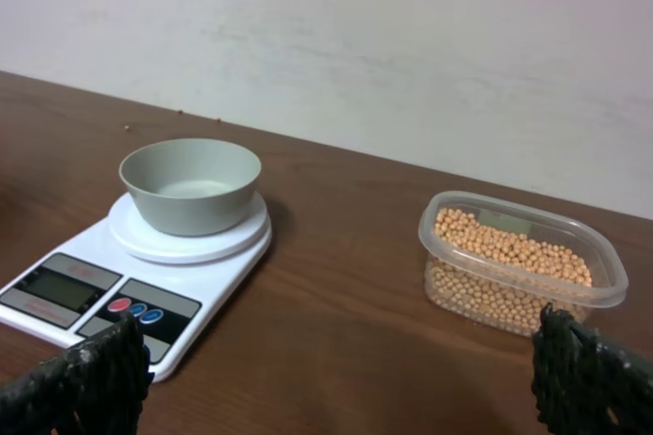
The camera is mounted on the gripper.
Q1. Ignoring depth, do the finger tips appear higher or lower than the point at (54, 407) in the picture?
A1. Higher.

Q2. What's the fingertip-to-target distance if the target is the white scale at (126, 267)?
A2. 10.8 inches.

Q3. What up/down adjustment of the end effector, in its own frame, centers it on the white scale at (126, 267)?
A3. Down by 3.8 inches.

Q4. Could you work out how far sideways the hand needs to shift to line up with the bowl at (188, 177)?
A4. Left by 5.8 inches.

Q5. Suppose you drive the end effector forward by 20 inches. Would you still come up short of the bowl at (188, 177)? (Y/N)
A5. N.

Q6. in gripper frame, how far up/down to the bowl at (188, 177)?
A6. Down by 2.2 inches.

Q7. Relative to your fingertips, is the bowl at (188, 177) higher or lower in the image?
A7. Higher.

